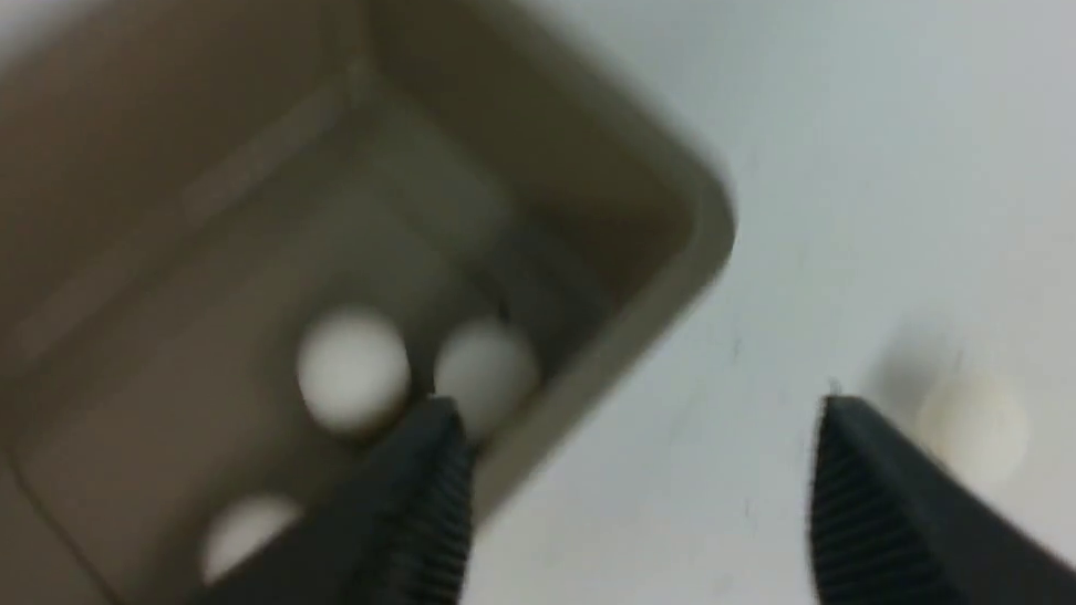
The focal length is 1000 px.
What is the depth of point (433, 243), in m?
0.432
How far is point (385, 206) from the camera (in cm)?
43.8
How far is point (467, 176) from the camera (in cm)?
44.6
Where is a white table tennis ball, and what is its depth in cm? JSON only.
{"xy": [354, 368], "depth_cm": 37.3}
